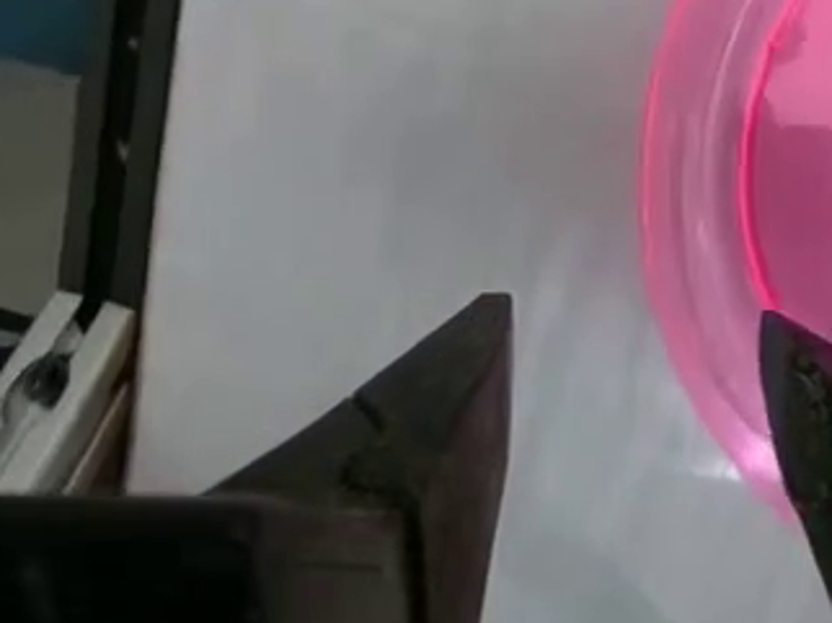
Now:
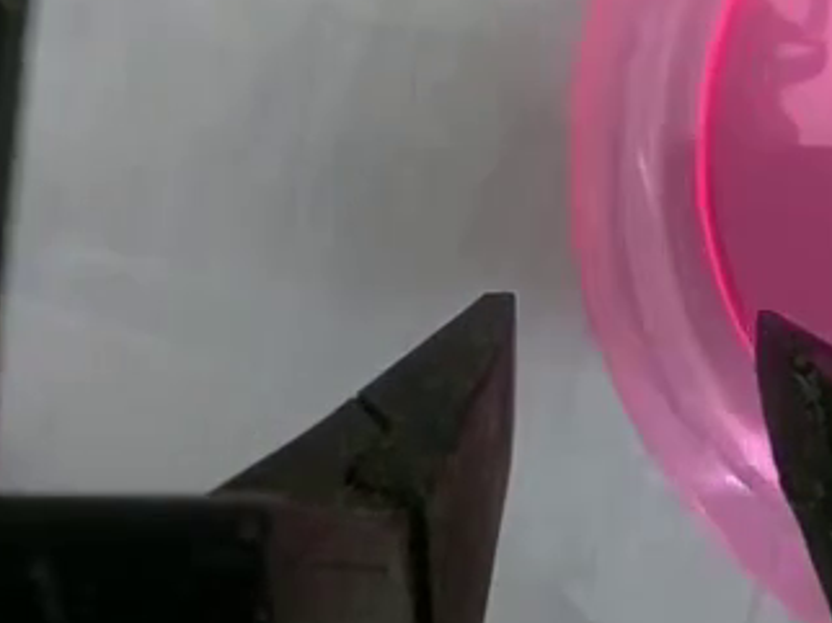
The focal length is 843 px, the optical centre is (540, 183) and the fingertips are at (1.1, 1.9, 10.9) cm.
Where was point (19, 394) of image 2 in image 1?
[159, 380]
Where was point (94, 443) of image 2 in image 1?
[224, 421]
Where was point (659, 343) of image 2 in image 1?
[706, 318]
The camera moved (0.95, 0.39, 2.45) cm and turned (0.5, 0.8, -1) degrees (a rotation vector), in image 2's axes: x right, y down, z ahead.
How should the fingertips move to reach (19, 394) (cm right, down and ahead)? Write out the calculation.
Match in image 1: (159, 380)
Lens distortion: small
Corrected for the turn = (159, 380) rotated by (-0.5, -0.8, 1) degrees = (140, 382)
Parallax in x = 140 - 19 = 121 px
Pixels from centre = 140 - 540 = -400 px
Depth = (focal length · move right - pixels from centre · move ahead) / parallax = (843 · 0.95 - (-400) · 2.45) / 121 = (800.85 - (-980)) / 121 = 1780.85 / 121 = 14.7 cm
Right of the camera = (x - centre x) · depth / focal length = (19 - 540) · 14.7 / 843 = -9.1 cm
Down from the camera = (y - centre y) · depth / focal length = (394 - 183) · 14.7 / 843 = 3.7 cm
From the fingertips = (right, down, depth) - fingertips = (-9.1, 3.7, 14.7) - (1.1, 1.9, 10.9) = (-10.2, 1.8, 3.8) cm
Between the fingers? no
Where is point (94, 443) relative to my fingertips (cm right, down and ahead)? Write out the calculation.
Match in image 1: (224, 421)
Lens distortion: small
Corrected for the turn = (224, 421) rotated by (-0.5, -0.8, 1) degrees = (205, 425)
Parallax in x = 205 - 94 = 111 px
Pixels from centre = 205 - 540 = -335 px
Depth = (focal length · move right - pixels from centre · move ahead) / parallax = (843 · 0.95 - (-335) · 2.45) / 111 = (800.85 - (-820.75)) / 111 = 1621.6 / 111 = 14.6 cm
Right of the camera = (x - centre x) · depth / focal length = (94 - 540) · 14.6 / 843 = -7.7 cm
Down from the camera = (y - centre y) · depth / focal length = (443 - 183) · 14.6 / 843 = 4.5 cm
From the fingertips = (right, down, depth) - fingertips = (-7.7, 4.5, 14.6) - (1.1, 1.9, 10.9) = (-8.8, 2.6, 3.7) cm
Between the fingers? no
